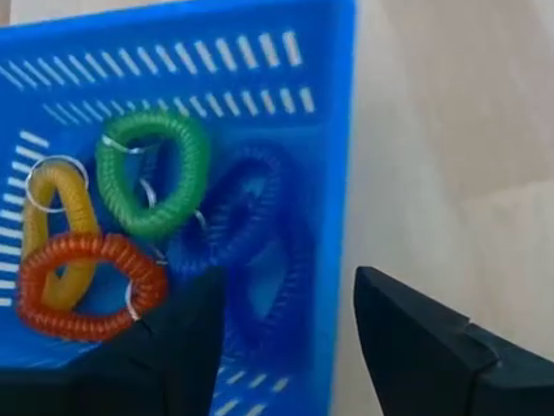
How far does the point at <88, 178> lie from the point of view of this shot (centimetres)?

About 17.4 centimetres

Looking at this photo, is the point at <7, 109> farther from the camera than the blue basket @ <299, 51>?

Yes

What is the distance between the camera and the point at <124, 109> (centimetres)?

About 16.3 centimetres

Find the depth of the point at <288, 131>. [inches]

About 6.3 inches

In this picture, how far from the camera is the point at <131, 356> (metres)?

About 0.059 metres

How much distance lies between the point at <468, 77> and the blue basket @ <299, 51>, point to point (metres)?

About 0.064 metres

